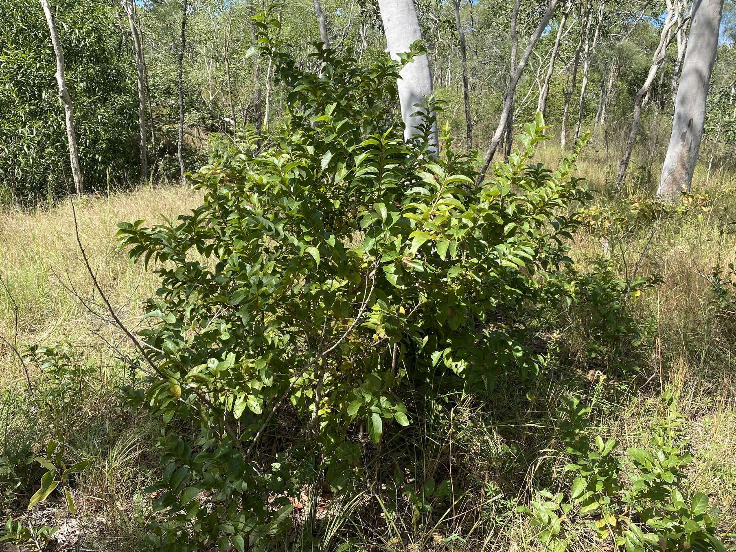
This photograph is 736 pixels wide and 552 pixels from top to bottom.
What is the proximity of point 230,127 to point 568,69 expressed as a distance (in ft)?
51.1

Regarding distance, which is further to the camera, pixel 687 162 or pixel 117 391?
pixel 687 162

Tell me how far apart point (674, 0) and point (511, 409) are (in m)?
10.9

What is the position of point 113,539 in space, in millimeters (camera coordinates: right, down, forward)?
(-1030, 1065, 1895)

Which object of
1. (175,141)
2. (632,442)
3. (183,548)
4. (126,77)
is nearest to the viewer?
(183,548)

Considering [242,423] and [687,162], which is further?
[687,162]

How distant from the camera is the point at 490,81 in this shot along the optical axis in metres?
30.3

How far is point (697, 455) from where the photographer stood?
2393mm

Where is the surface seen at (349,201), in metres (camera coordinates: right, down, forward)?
(-0.08, -0.34, 2.14)

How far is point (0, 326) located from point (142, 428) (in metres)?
1.72

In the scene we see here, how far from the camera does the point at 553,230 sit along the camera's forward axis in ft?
16.7

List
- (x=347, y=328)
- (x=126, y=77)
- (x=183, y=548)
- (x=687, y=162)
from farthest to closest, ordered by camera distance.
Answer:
(x=126, y=77), (x=687, y=162), (x=347, y=328), (x=183, y=548)

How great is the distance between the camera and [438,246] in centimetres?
158

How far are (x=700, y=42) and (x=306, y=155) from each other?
6544mm

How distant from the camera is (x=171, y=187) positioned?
343 inches

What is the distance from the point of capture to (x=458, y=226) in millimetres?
1655

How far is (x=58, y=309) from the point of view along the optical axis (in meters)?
3.64

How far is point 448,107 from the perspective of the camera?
70.7 ft

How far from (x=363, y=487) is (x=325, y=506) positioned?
19 centimetres

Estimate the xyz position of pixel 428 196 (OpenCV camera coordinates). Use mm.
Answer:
(215, -285, 1690)

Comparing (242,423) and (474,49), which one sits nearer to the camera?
(242,423)

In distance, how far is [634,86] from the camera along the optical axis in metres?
17.3

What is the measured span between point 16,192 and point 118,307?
7.14 m
